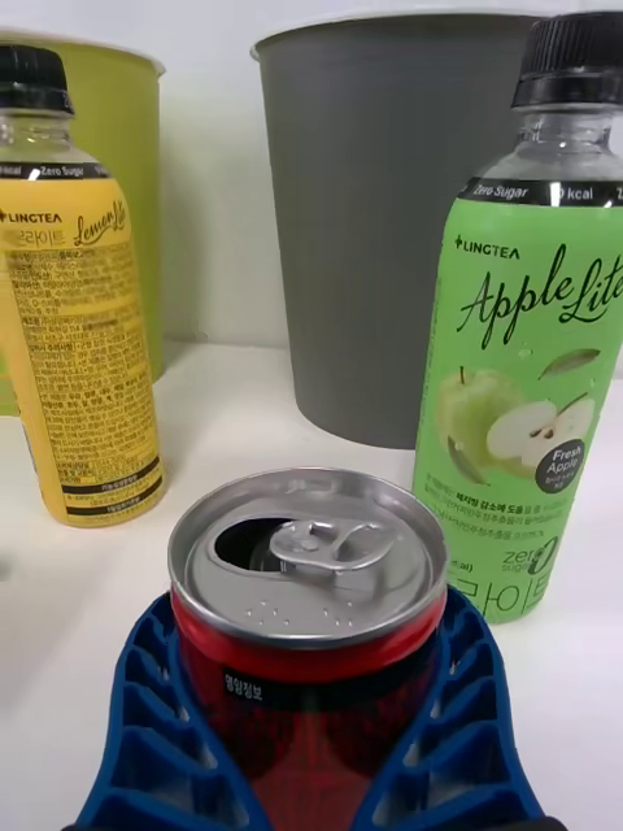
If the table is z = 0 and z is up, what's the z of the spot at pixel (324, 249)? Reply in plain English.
Its height is 4.9 inches.
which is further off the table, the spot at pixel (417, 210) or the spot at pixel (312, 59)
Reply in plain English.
It's the spot at pixel (312, 59).
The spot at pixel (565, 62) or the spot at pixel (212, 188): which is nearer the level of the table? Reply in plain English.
It's the spot at pixel (212, 188).
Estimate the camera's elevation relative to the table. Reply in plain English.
It's 6.8 inches up.
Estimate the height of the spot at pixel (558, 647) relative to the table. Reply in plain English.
It's 0.0 inches up.
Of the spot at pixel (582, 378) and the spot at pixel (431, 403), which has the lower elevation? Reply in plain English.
It's the spot at pixel (431, 403).
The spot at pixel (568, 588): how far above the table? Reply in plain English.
It's 0.0 inches up.
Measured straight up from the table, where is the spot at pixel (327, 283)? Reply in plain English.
It's 4.1 inches up.
